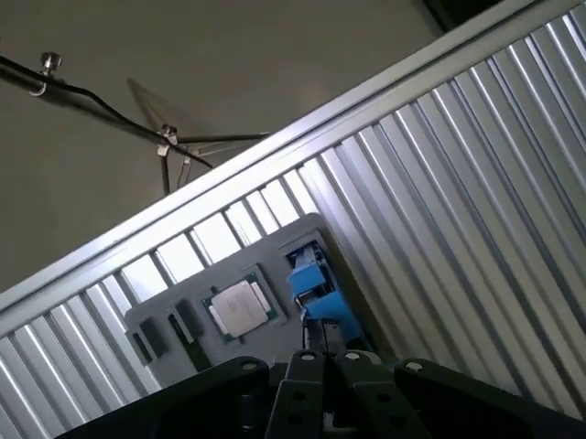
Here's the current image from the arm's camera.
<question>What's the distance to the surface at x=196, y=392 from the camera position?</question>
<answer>Depth: 3.7 in.</answer>
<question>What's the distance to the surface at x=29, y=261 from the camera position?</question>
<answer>Depth: 46.2 in.</answer>
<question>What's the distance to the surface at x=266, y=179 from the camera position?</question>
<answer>Depth: 13.1 in.</answer>
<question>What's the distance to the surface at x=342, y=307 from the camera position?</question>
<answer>Depth: 7.0 in.</answer>
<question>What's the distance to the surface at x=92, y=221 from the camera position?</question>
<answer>Depth: 45.4 in.</answer>
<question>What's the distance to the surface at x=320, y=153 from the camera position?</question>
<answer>Depth: 13.1 in.</answer>
